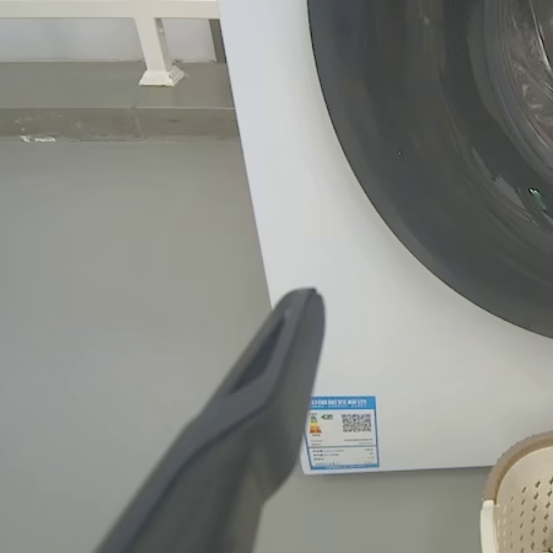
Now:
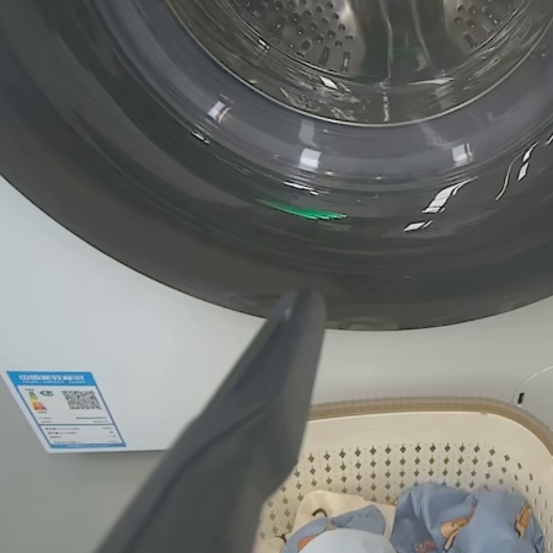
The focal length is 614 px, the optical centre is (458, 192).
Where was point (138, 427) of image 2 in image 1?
[395, 448]
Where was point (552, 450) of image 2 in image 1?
out of view
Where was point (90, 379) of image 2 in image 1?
[371, 403]
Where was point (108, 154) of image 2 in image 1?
[464, 194]
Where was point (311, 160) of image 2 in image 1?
out of view
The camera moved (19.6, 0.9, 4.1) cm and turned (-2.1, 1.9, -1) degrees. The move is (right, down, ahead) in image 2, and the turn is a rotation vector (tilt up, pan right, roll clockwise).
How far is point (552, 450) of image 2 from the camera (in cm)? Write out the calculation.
In image 1: out of view, so can't triangulate
Depth by eye ≈ 44.8 cm
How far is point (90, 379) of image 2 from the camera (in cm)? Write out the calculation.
In image 1: (371, 403)
Lens distortion: small
With the camera's turn undone = (371, 403) rotated by (2.1, -1.9, 1) degrees = (348, 377)
Disparity in x = 348 - 90 = 258 px
Pixels from centre = 348 - 458 = -110 px
Depth = (focal length · move right - pixels from centre · move ahead) / disparity = (614 · 19.6 - (-110) · 4.1) / 258 = (12034.4 - (-451)) / 258 = 12485.4 / 258 = 48.4 cm
